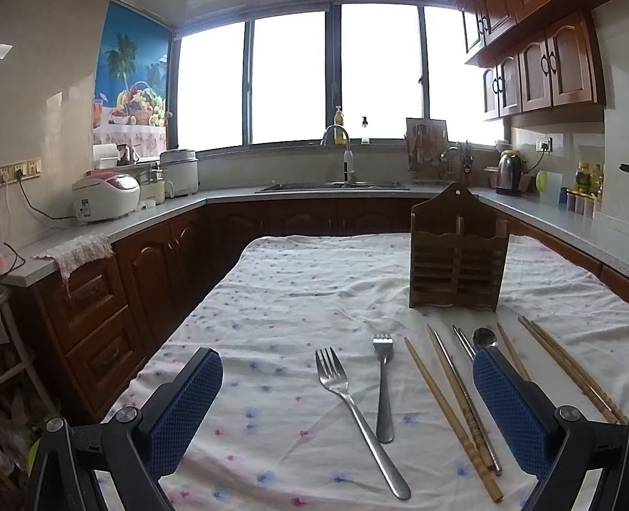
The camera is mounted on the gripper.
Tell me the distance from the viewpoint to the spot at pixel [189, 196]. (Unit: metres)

1.703 m

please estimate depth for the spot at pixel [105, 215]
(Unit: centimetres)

112.6 cm

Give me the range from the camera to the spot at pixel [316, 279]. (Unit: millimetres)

563 mm

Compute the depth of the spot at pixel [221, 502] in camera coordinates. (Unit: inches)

6.4 in

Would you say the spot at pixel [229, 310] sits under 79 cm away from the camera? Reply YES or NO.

YES

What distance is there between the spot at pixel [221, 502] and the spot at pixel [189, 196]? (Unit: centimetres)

176.7 cm

